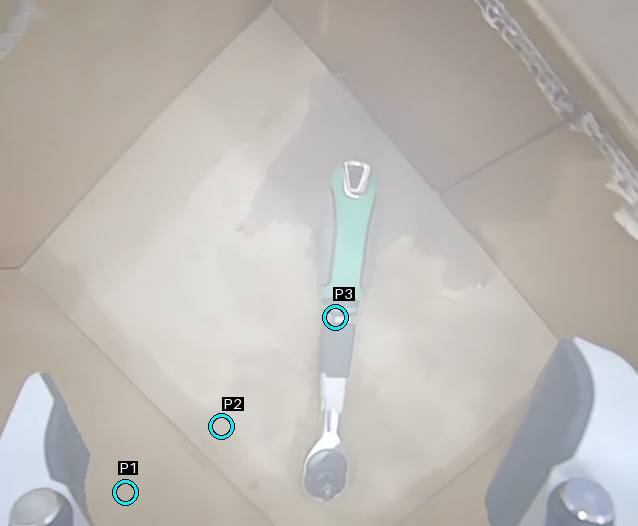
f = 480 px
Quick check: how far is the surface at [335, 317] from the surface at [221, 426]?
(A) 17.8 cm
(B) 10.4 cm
(B) 10.4 cm
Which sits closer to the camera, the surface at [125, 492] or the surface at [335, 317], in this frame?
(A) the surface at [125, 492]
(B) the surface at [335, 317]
(A) the surface at [125, 492]
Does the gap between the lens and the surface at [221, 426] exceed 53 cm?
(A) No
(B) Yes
(A) No
